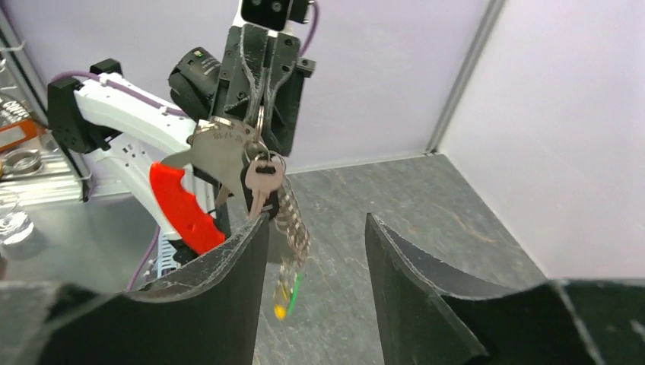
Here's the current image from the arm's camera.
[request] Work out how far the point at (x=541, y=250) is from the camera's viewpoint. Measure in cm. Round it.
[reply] 79 cm.
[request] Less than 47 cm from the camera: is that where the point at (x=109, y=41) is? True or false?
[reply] False.
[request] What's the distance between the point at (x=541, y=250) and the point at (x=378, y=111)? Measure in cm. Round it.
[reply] 55 cm or so.
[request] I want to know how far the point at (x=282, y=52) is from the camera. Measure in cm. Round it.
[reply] The depth is 27 cm.
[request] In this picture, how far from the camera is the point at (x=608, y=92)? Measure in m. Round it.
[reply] Maybe 0.62 m.
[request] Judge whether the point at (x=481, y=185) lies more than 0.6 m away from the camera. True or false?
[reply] True.
